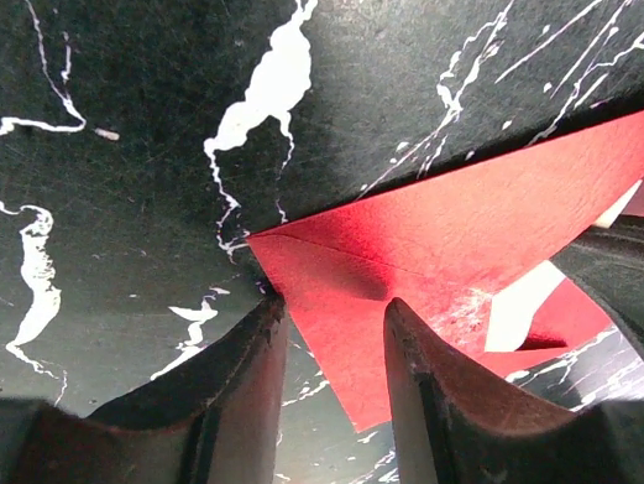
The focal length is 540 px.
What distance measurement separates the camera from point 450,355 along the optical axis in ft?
0.317

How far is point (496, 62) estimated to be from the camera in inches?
4.01

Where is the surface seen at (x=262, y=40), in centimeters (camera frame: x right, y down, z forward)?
(-0.9, -3.2, 8.4)

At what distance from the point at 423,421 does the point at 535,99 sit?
0.076 meters

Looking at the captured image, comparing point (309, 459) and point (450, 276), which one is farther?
point (309, 459)

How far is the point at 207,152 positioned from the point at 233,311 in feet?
0.192

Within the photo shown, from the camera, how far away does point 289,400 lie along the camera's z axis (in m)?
0.213

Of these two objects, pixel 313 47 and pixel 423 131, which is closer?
pixel 313 47

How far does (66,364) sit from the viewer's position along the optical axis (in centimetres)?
14.2

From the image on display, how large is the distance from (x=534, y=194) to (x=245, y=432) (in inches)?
3.66

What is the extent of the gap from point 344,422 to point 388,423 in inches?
1.52

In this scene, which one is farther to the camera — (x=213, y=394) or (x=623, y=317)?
(x=623, y=317)

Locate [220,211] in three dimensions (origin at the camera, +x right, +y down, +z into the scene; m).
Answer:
(-0.021, -0.006, 0.113)

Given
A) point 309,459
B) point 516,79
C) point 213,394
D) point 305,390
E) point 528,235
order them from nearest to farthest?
point 213,394 < point 516,79 < point 528,235 < point 305,390 < point 309,459

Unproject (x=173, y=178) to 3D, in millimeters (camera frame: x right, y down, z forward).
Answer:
(-28, -12, 102)

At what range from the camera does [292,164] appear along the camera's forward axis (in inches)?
4.24

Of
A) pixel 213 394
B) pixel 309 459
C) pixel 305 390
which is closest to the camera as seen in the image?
pixel 213 394

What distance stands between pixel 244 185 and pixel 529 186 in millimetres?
72

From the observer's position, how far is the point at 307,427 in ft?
0.812

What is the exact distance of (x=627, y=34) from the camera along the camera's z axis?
10.6cm

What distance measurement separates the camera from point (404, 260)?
0.144 metres

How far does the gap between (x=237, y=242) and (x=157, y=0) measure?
59 mm

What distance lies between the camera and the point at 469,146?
0.120m
